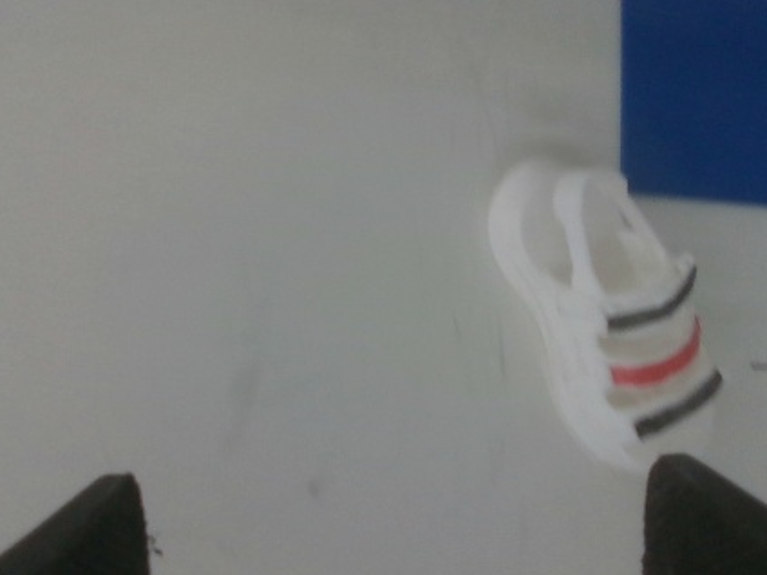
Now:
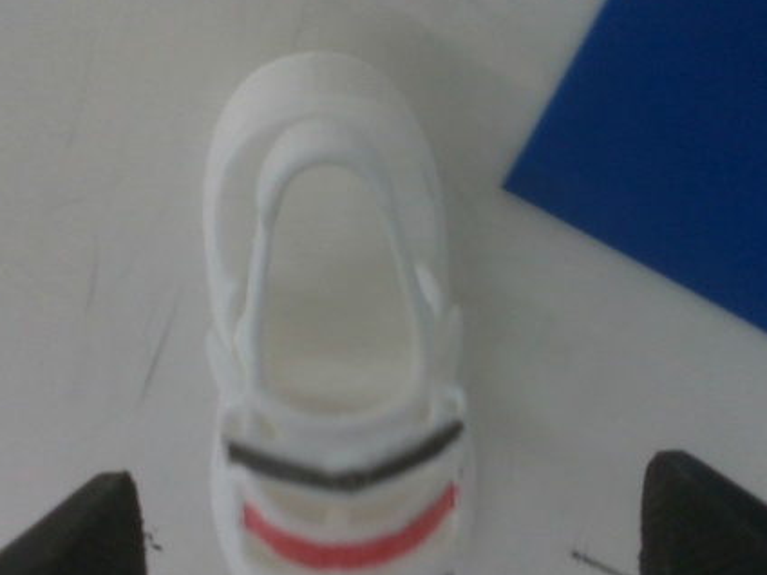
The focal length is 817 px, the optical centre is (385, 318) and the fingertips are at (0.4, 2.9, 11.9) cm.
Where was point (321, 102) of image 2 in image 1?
[556, 172]
